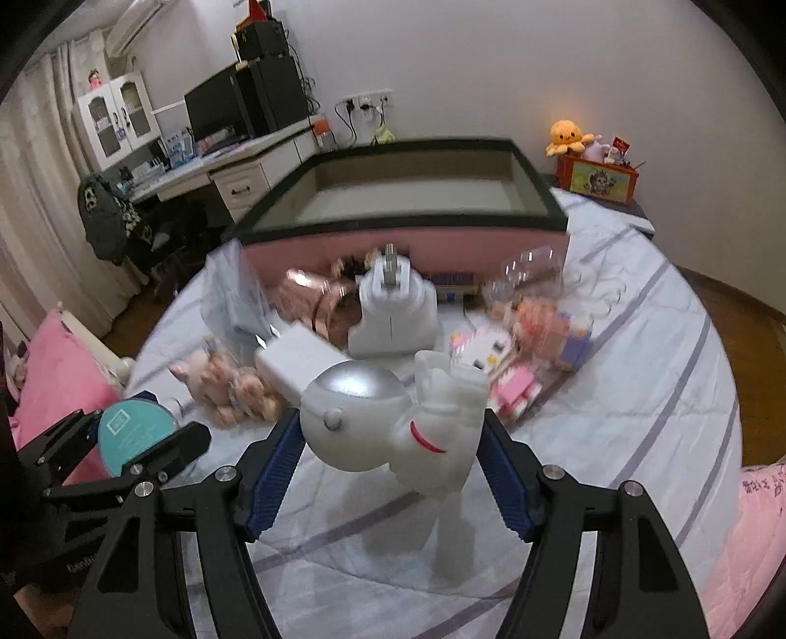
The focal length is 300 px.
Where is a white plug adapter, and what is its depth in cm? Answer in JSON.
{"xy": [393, 315], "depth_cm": 16.8}
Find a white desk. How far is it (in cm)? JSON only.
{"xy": [236, 162], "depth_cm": 97.2}
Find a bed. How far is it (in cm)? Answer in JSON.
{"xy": [639, 374], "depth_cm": 14.4}
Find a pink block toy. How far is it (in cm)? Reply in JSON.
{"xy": [496, 374], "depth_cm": 14.9}
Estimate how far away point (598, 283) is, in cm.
19.9
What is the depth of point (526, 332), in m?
0.147
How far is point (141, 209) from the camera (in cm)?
133.1
